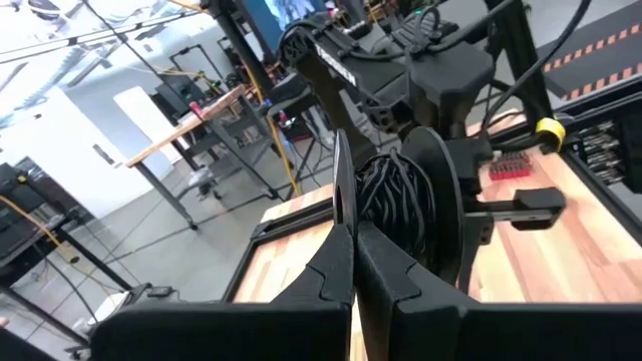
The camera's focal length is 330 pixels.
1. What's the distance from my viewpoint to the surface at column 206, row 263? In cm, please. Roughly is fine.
282 centimetres
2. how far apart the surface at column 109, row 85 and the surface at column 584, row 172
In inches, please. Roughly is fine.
244 inches
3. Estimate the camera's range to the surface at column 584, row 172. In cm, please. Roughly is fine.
53 centimetres
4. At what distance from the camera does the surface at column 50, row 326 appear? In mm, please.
2737 millimetres
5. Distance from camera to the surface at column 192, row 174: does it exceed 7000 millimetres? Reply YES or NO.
NO
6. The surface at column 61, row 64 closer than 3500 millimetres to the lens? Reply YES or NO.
NO
